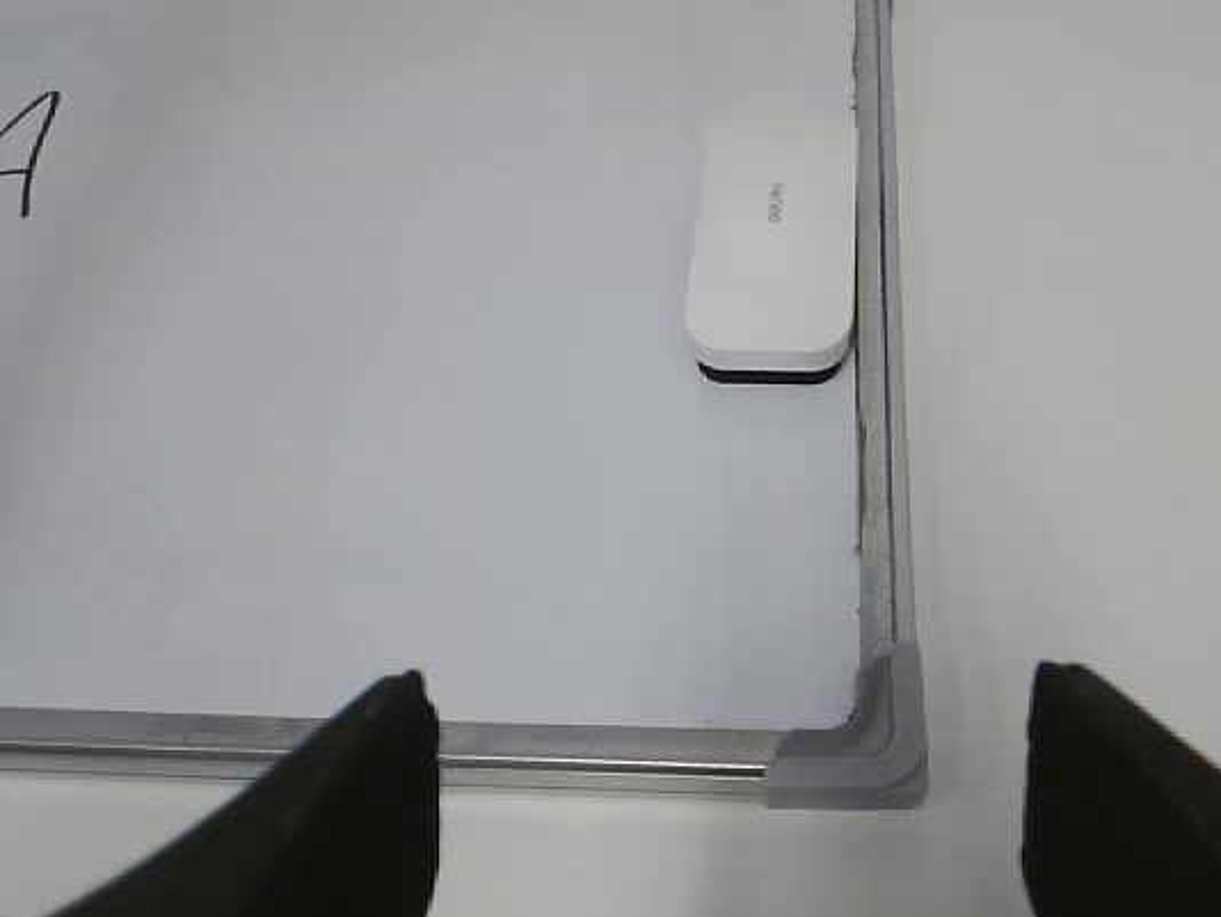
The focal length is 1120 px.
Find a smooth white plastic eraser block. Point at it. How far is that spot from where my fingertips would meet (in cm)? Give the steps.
Where the fingertips would meet: at (726, 742), depth ≈ 12.1 cm
Smooth white plastic eraser block: at (769, 296), depth ≈ 41.9 cm
Ahead = object depth - fingertip depth = 41.9 - 12.1 = 29.8 cm
Right of the fingertips ≈ 1.3 cm
Down from the fingertips ≈ -10.4 cm
Total distance = √(ahead² + right² + down²) = √(29.8² + 1.3² + (-10.4)²) = 31.6 cm
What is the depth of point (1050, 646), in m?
0.36
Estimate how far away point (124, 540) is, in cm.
39.5
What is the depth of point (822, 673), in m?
0.35
